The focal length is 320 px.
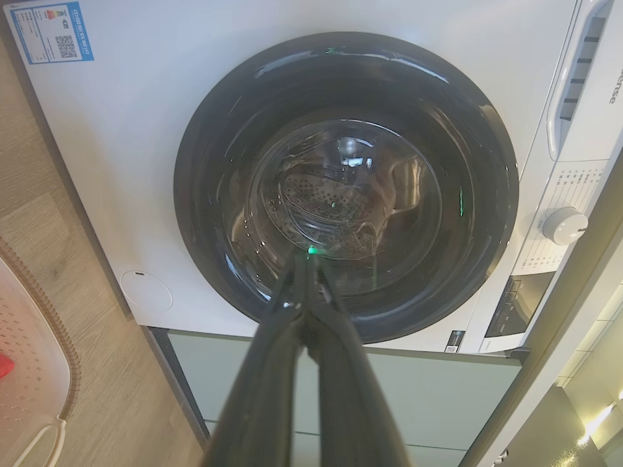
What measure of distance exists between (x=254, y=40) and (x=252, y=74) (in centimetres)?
4.1

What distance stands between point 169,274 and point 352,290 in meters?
0.330

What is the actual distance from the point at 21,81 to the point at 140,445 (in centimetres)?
79.9

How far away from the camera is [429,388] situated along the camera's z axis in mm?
714

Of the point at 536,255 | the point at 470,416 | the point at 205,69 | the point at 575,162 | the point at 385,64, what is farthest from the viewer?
the point at 470,416

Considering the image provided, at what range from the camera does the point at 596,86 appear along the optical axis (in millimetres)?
350

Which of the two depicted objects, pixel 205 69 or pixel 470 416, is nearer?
pixel 205 69

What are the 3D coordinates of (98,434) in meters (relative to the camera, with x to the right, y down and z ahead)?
(-0.424, 0.400, 0.624)

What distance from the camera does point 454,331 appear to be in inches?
24.30

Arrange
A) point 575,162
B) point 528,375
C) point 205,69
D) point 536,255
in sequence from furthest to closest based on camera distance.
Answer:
point 528,375 > point 536,255 > point 575,162 > point 205,69

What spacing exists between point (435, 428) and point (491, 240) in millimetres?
629

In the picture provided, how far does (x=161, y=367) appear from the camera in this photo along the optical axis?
0.838m

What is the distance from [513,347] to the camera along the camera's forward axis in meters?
0.658

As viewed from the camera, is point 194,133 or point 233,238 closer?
point 194,133

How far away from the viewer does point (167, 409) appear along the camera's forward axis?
0.877m

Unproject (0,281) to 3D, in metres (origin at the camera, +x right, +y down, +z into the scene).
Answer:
(-0.318, 0.049, 0.315)

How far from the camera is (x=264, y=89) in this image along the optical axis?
0.356m

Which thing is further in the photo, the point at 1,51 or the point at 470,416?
the point at 470,416

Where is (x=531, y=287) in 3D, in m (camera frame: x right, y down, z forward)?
(0.393, 0.097, 0.559)

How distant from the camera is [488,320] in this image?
1.982 ft

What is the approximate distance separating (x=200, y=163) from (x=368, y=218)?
9.91 inches

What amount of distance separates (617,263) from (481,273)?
0.228 m

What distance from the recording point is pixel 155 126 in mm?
424
